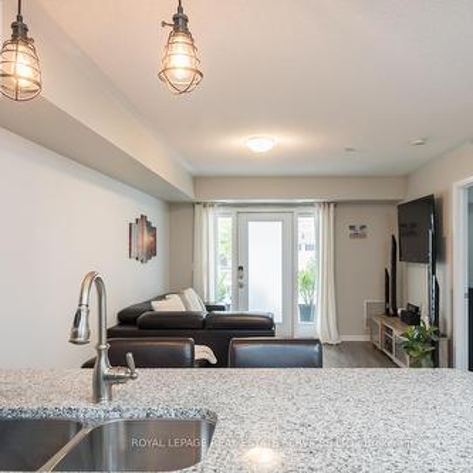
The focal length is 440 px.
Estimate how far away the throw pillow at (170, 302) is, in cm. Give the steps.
Opposite edges: (150, 303), (184, 303)
Real size ≈ 37.5 cm
Size in the image = 184 - 150 = 34 px
Depth = focal length * real size / size in the image = 440 * 37.5 / 34 = 485.3 cm
